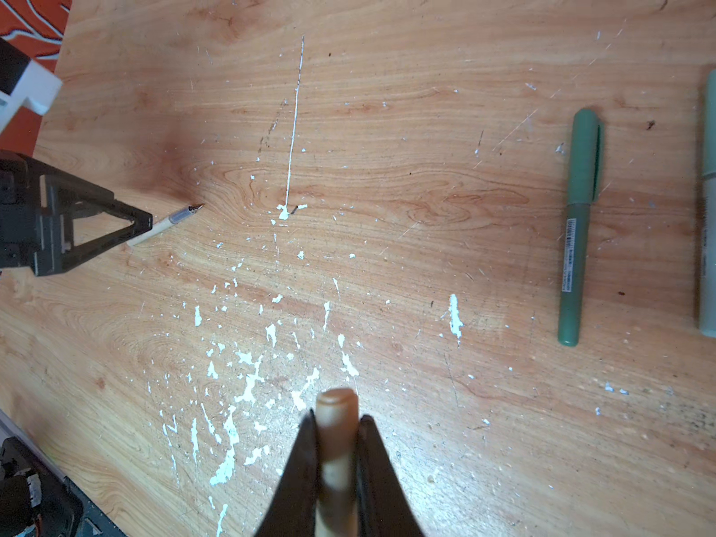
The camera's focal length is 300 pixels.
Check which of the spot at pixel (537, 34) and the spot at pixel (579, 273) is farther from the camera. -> The spot at pixel (537, 34)
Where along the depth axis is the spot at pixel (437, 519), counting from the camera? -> Approximately 21.2 cm
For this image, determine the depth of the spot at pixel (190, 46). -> Approximately 36.8 cm
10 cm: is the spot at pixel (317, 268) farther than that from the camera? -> Yes
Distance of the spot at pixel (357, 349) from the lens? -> Approximately 24.5 cm
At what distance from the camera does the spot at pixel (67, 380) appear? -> Approximately 37.8 cm
